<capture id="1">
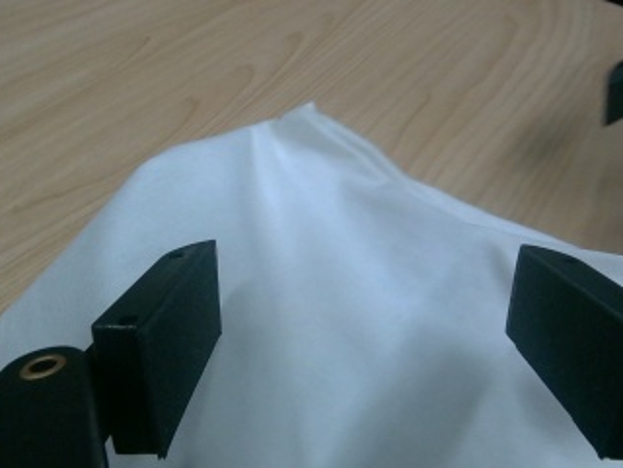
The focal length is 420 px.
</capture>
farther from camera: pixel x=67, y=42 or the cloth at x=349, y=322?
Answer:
Pixel x=67, y=42
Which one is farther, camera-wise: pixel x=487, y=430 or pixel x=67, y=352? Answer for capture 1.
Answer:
Pixel x=487, y=430
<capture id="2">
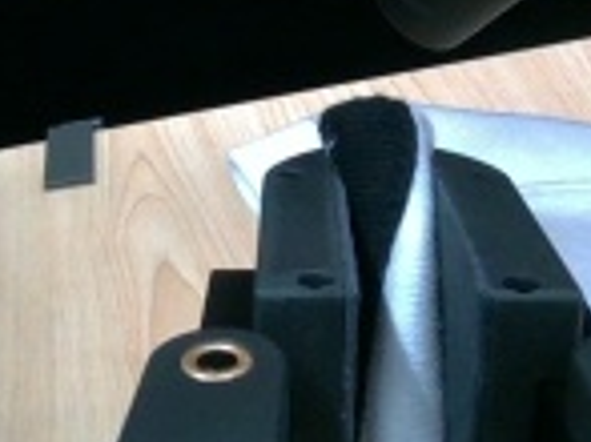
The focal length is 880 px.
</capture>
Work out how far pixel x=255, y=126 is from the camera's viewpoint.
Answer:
About 391 mm
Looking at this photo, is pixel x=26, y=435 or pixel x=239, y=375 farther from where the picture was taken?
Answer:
Pixel x=26, y=435
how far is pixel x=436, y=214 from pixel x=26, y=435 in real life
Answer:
About 210 mm
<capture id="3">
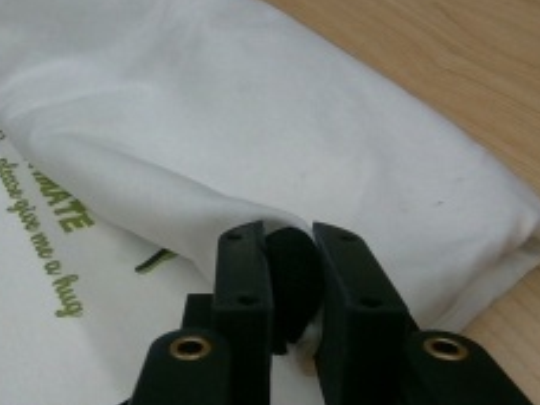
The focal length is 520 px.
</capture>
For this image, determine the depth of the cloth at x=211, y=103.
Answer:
About 199 mm
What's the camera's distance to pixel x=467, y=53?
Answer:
About 270 mm
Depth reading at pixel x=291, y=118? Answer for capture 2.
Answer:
About 394 mm
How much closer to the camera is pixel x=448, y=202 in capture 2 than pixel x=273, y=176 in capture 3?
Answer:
83 mm
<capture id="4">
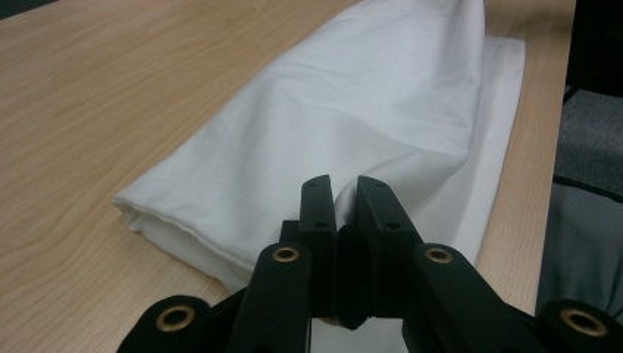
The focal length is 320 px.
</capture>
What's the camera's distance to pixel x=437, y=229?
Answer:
About 174 mm
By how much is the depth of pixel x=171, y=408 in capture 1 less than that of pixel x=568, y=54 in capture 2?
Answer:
350 mm
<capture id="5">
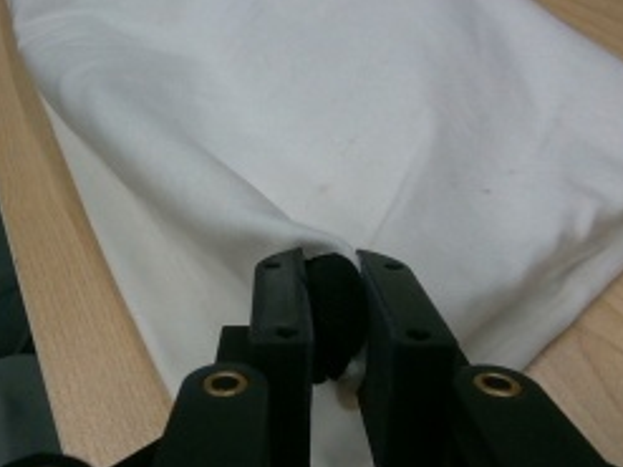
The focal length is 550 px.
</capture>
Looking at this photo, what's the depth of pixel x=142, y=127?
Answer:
About 170 mm
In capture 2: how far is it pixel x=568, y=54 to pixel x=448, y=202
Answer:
About 359 mm
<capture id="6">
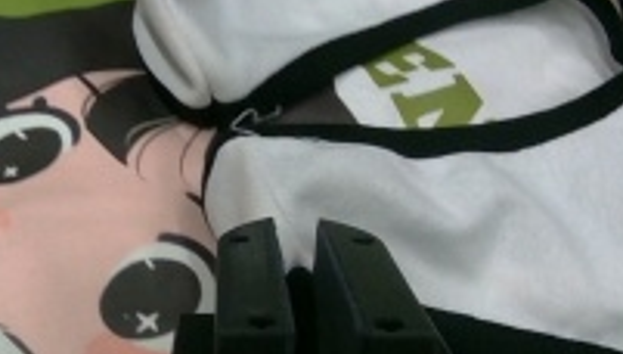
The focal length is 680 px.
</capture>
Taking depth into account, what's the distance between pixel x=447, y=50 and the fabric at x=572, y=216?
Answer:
About 62 mm
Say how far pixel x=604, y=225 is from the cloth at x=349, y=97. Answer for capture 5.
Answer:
About 88 mm
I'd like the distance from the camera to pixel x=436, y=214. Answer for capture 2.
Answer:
About 98 mm
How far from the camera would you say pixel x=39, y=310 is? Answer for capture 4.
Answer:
About 154 mm
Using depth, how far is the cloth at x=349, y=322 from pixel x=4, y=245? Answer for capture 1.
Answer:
About 141 mm
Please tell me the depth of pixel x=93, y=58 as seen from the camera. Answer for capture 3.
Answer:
About 226 mm
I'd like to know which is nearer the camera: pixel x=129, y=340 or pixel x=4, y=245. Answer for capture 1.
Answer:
Pixel x=129, y=340
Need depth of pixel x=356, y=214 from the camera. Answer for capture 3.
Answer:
About 163 mm
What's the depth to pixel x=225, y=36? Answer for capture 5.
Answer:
About 214 mm
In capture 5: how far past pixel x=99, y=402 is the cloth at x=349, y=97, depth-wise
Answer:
About 55 mm
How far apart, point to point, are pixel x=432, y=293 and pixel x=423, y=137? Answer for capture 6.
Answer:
About 48 mm
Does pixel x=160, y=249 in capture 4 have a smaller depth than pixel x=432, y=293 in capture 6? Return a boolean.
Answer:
False
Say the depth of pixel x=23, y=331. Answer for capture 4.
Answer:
About 148 mm
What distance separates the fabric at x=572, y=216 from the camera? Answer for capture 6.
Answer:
About 153 mm
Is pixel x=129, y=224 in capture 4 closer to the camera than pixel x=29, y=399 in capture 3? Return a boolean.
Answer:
False
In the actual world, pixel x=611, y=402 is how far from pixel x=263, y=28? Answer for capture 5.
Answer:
About 170 mm
